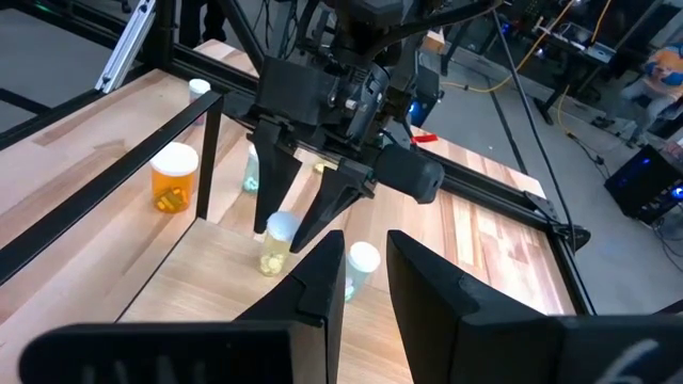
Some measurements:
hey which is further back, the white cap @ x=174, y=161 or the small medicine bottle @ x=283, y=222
white cap

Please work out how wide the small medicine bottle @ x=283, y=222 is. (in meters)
0.021

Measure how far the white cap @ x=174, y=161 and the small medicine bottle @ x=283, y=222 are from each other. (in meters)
0.145

